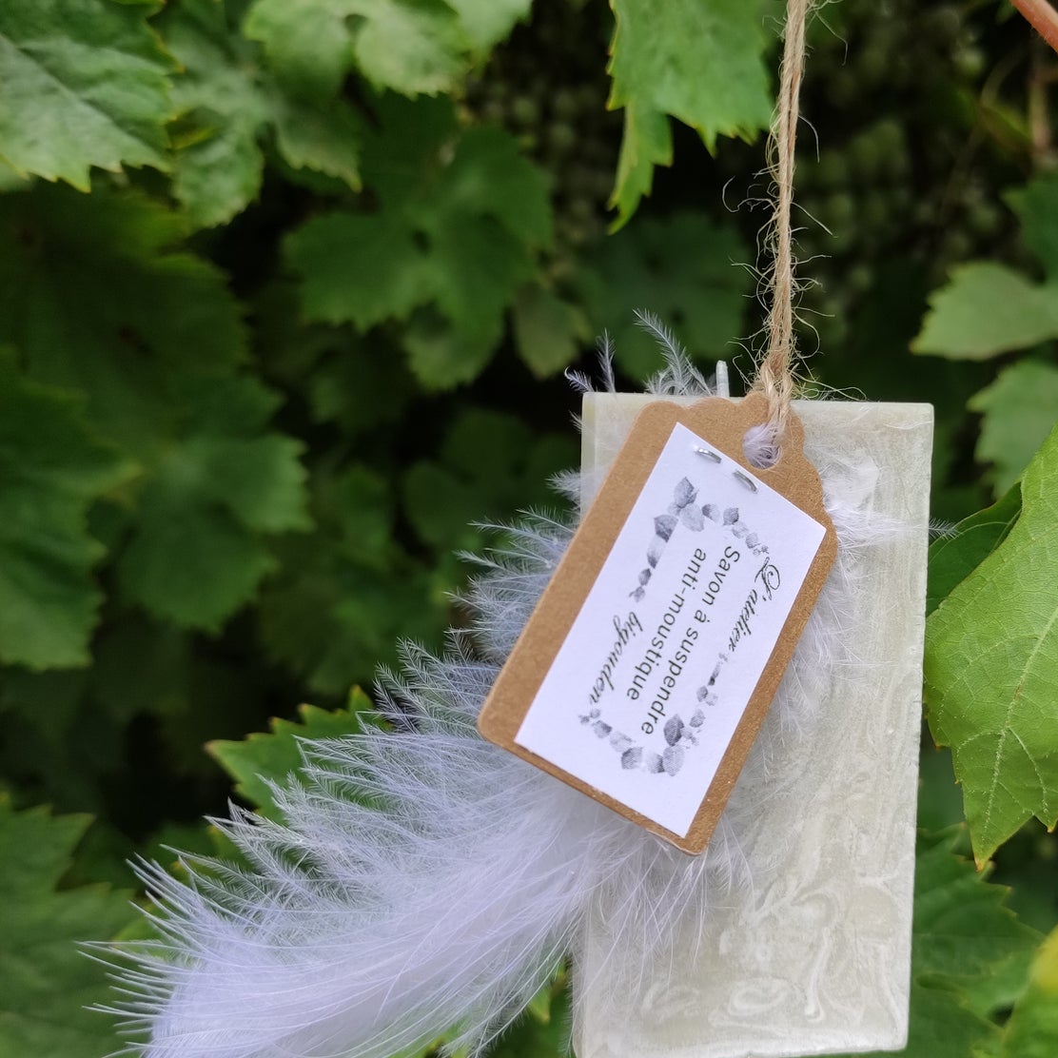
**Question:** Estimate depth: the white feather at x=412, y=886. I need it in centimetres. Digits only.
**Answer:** 18.8

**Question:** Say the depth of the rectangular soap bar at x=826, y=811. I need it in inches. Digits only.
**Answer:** 7.8

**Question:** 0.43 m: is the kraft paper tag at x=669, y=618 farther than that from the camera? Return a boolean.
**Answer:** false

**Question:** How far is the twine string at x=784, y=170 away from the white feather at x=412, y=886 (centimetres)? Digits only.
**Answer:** 9.9

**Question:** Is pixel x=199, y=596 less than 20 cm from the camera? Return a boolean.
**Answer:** false

